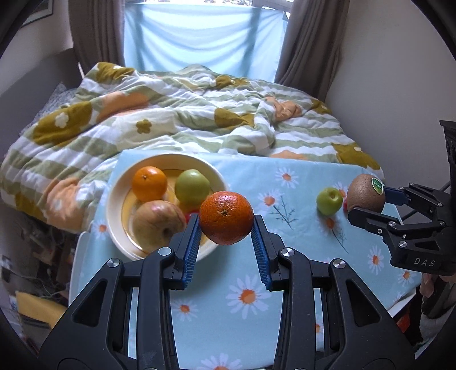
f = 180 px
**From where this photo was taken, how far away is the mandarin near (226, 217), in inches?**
about 3.9 inches

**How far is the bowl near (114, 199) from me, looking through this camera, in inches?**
about 9.5 inches

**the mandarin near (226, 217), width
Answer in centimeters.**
about 3.4 centimeters

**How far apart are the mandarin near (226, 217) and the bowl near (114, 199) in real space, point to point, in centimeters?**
about 23.2 centimeters

